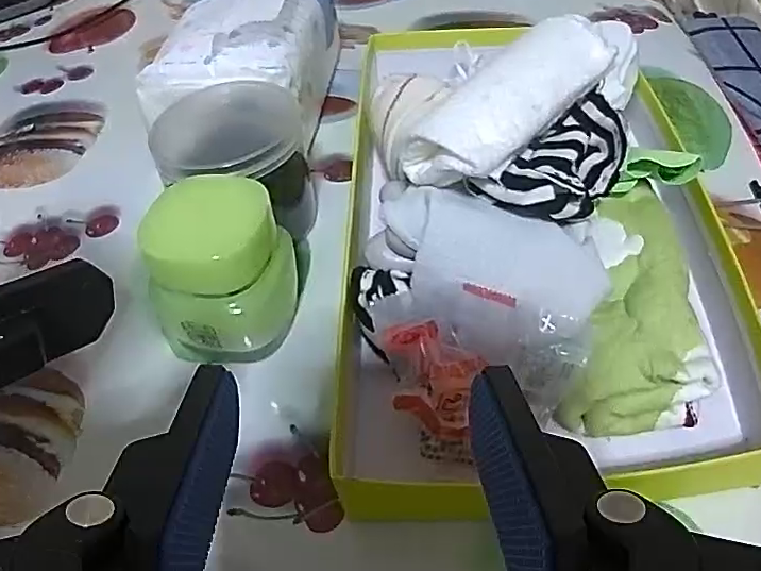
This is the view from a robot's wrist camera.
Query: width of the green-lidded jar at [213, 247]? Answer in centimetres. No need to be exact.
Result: That'd be about 6 centimetres.
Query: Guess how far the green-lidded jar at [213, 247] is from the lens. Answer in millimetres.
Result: Approximately 224 millimetres.
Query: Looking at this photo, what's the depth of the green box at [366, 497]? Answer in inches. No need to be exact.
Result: It's roughly 7 inches from the lens.
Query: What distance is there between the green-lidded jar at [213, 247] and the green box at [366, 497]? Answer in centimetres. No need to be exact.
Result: Around 10 centimetres, point to point.
